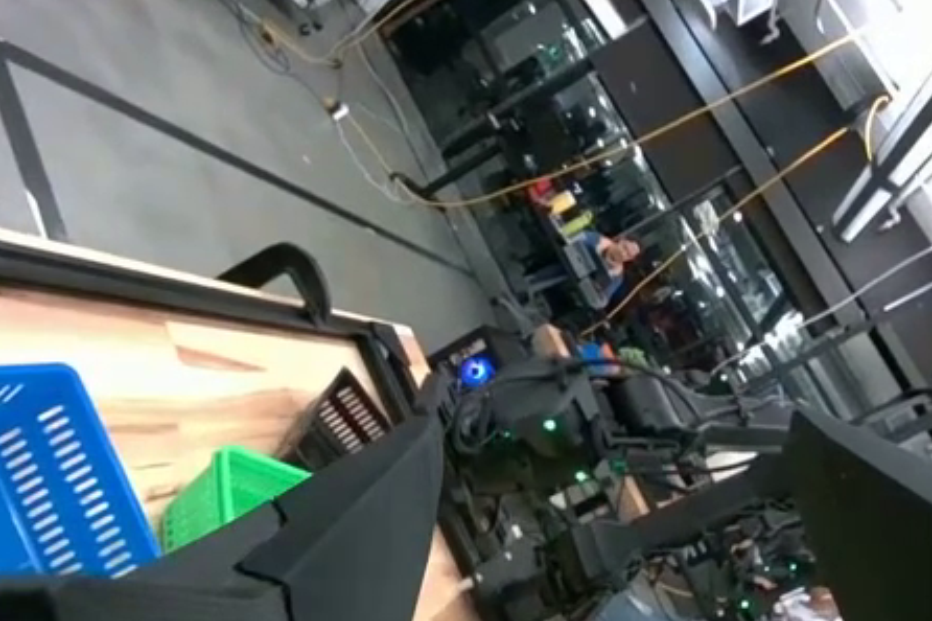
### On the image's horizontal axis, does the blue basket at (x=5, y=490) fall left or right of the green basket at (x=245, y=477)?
left

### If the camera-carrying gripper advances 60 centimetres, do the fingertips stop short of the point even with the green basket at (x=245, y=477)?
no

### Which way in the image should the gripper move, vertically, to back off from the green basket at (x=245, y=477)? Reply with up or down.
up

